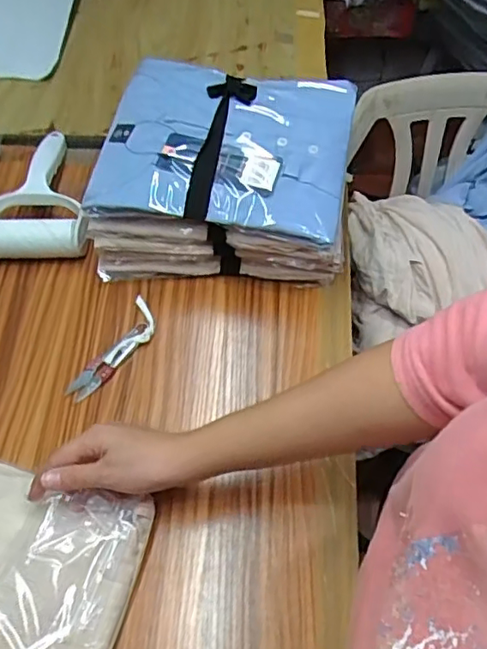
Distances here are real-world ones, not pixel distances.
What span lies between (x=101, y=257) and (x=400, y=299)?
434 mm

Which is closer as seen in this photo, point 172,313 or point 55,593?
point 55,593

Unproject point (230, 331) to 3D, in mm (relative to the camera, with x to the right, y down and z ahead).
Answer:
(-14, 7, 612)

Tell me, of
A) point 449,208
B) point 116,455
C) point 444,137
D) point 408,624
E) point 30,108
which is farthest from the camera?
point 444,137

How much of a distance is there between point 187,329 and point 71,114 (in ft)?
1.204

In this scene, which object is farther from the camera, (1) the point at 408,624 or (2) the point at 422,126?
(2) the point at 422,126

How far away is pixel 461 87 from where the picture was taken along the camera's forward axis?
0.950 metres

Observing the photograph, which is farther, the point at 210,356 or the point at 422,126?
the point at 422,126

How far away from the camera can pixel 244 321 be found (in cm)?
62.4

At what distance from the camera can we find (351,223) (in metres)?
0.946

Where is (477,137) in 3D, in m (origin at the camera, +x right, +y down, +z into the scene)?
(0.421, -0.335, 1.025)

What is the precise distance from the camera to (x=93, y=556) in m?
0.467

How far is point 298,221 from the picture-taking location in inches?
22.03

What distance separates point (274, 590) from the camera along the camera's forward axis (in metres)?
0.480

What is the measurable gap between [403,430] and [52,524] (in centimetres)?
28.6

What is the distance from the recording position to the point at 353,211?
0.958m

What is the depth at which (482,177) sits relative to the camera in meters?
1.036

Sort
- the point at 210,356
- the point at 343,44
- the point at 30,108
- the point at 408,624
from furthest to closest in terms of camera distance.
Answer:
the point at 343,44
the point at 30,108
the point at 210,356
the point at 408,624

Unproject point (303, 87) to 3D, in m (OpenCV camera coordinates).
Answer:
(0.064, -0.254, 0.623)

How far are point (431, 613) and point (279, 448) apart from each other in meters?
0.194

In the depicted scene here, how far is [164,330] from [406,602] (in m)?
0.401

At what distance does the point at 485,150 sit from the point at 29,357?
0.860m

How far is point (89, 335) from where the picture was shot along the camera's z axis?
2.027 ft
